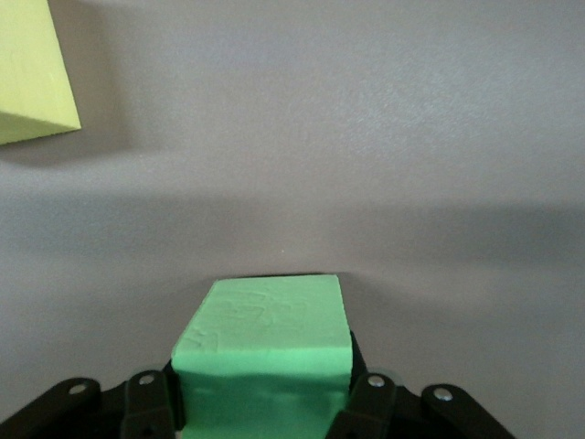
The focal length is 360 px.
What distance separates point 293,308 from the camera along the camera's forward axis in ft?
0.46

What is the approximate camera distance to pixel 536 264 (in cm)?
18.3

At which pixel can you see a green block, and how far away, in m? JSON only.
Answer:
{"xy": [264, 342], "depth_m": 0.117}

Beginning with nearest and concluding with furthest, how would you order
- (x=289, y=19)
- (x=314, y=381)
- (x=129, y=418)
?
(x=129, y=418) < (x=314, y=381) < (x=289, y=19)

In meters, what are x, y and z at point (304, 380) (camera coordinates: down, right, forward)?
(0.051, 0.003, 0.114)

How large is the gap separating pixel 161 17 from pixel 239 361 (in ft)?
0.50

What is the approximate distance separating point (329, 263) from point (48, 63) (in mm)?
154

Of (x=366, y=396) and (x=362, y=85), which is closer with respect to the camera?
(x=366, y=396)

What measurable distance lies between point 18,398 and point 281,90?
21.0 centimetres

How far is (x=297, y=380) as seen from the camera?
11.4 cm

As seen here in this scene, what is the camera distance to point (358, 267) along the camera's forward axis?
0.592 ft

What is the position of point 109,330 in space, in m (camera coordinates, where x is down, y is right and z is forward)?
(0.056, -0.097, 0.183)

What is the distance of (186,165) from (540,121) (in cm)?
17.3

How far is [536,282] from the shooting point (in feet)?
0.60

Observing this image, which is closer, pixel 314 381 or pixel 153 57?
pixel 314 381

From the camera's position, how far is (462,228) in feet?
0.59

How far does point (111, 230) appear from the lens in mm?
174

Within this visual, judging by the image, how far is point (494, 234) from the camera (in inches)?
7.07
